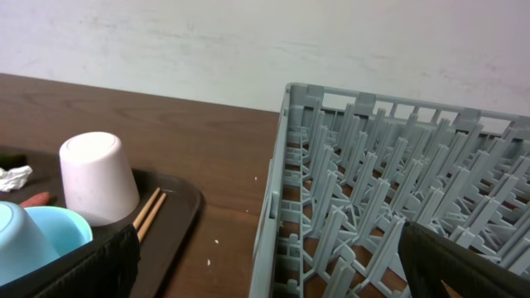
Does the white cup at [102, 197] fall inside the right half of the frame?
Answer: no
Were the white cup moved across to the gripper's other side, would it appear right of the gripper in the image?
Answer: yes
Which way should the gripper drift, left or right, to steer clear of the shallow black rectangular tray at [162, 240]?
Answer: right
